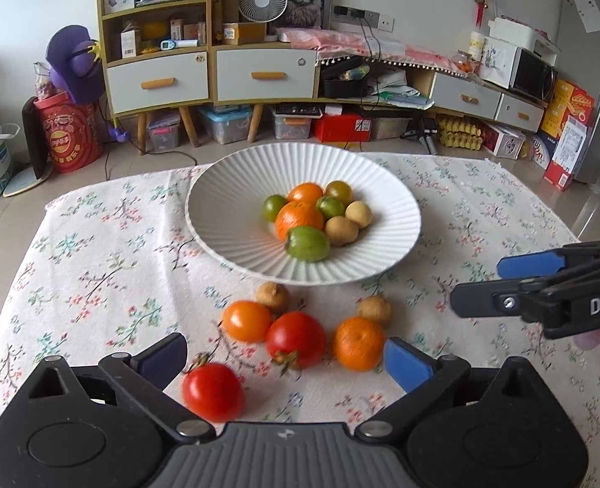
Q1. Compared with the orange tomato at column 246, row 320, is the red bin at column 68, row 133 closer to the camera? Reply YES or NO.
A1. NO

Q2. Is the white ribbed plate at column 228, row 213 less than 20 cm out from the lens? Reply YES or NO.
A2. NO

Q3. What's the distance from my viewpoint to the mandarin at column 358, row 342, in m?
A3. I'd estimate 0.18 m.

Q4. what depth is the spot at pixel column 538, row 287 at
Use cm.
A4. The camera is 10 cm from the spot at pixel column 538, row 287.

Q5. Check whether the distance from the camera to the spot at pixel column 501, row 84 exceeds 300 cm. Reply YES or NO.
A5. NO

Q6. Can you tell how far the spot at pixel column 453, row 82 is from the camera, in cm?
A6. The camera is 113 cm from the spot at pixel column 453, row 82.

